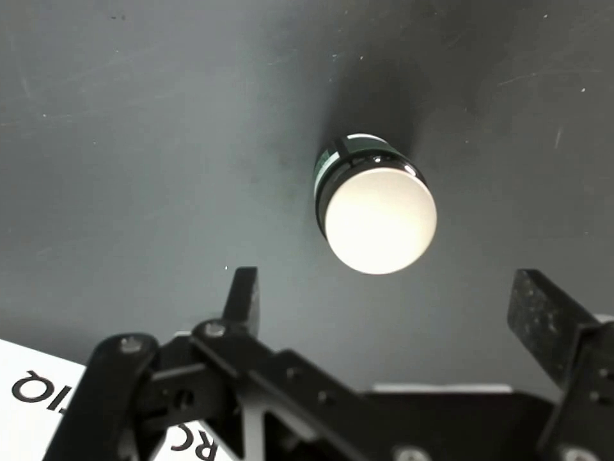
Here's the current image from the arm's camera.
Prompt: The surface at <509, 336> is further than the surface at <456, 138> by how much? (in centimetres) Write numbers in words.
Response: five centimetres

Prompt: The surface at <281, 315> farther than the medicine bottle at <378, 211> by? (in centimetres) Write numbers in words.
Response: sixteen centimetres

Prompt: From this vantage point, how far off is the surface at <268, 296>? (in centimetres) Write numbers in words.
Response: thirty-seven centimetres

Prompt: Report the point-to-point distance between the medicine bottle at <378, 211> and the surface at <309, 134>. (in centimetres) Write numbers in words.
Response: thirteen centimetres

